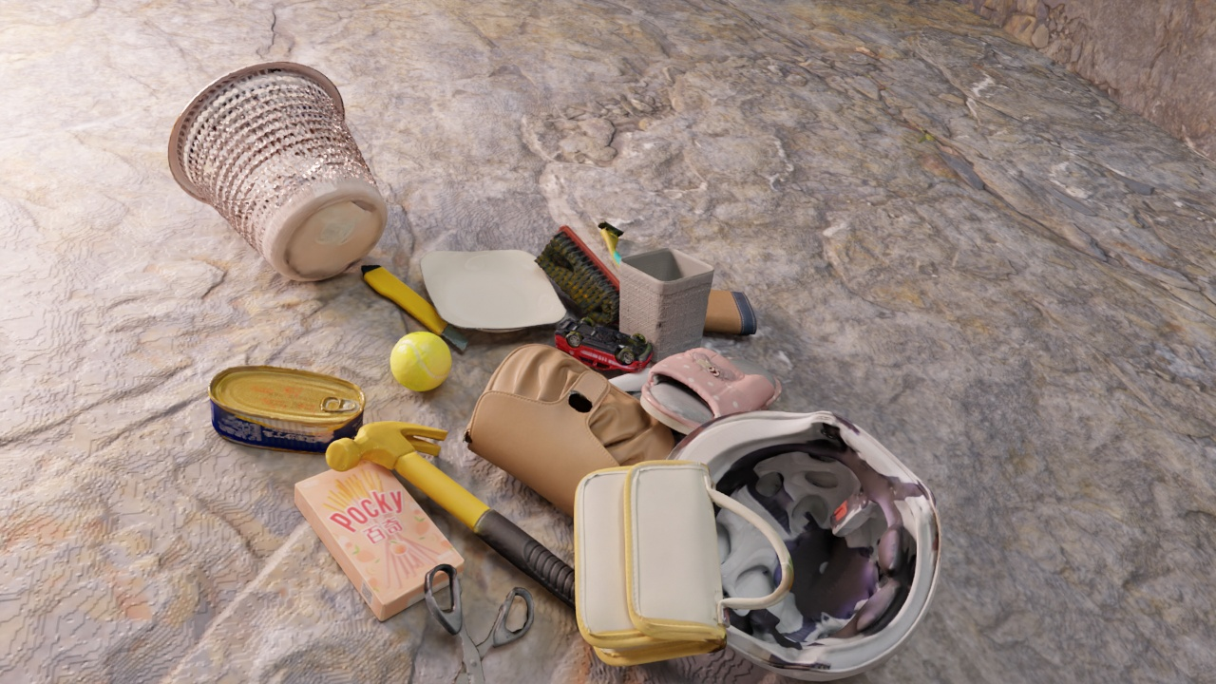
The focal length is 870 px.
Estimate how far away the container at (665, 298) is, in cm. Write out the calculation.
Edges: (658, 248), (657, 362)
True size parallel to the image plane: about 14.0 cm
Apparent size = sqrt((658 - 657)^2 + (362 - 248)^2) = 114 px
Distance from the camera = focal length * true size / apparent size = 870 * 14.0 / 114 = 106.8 cm
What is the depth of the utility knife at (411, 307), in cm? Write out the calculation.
Edges: (362, 266), (468, 345)
True size parallel to the image plane: about 16.1 cm
Apparent size = sqrt((468 - 362)^2 + (345 - 266)^2) = 132 px
Distance from the camera = focal length * true size / apparent size = 870 * 16.1 / 132 = 106.1 cm
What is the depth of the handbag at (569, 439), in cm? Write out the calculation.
Edges: (507, 355), (663, 459)
True size parallel to the image plane: about 19.1 cm
Apparent size = sqrt((663 - 507)^2 + (459 - 355)^2) = 187 px
Distance from the camera = focal length * true size / apparent size = 870 * 19.1 / 187 = 88.9 cm
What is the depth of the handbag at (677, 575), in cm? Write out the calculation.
Edges: (574, 565), (792, 565)
True size parallel to the image plane: about 18.2 cm
Apparent size = 792 - 574 = 218 px
Distance from the camera = focal length * true size / apparent size = 870 * 18.2 / 218 = 72.6 cm
